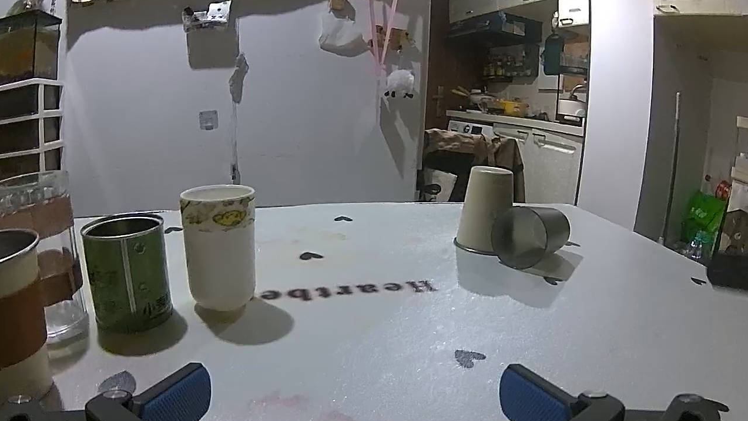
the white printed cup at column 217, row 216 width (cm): 5.8
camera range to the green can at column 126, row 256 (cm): 30.1
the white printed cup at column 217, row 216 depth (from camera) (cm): 32.4
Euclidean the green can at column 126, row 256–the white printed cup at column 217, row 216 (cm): 7.8
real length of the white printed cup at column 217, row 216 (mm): 106
